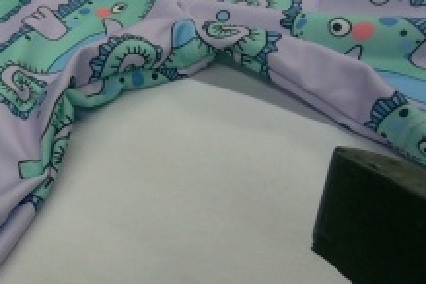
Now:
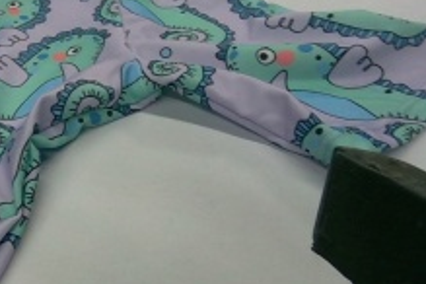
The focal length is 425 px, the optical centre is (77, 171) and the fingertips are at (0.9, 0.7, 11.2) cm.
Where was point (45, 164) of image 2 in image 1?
[79, 123]
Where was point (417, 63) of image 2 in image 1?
out of view
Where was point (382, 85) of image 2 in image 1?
out of view
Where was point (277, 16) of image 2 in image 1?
out of view
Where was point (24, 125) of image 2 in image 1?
[57, 80]
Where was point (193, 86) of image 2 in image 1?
[254, 52]
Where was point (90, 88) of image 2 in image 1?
[136, 44]
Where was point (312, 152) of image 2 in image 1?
[389, 138]
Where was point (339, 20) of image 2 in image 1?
out of view
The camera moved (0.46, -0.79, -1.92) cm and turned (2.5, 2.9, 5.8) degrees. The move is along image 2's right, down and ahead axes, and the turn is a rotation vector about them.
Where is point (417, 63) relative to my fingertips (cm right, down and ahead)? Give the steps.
In image 1: out of view, so can't triangulate
Depth by eye ≈ 20.2 cm
Right of the camera ≈ 16.4 cm
Down from the camera ≈ -5.2 cm
Offset = (right, down, depth) - fingertips = (16.4, -5.2, 20.2) - (0.9, 0.7, 11.2) = (15.5, -5.9, 9.0) cm
Is that point where the fingertips would close? no
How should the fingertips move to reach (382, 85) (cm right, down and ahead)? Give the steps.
In image 1: out of view, so can't triangulate
Depth by eye ≈ 20.1 cm
Right of the camera ≈ 14.6 cm
Down from the camera ≈ -4.1 cm
Offset = (right, down, depth) - fingertips = (14.6, -4.1, 20.1) - (0.9, 0.7, 11.2) = (13.7, -4.8, 8.9) cm
Is that point where the fingertips would close? no
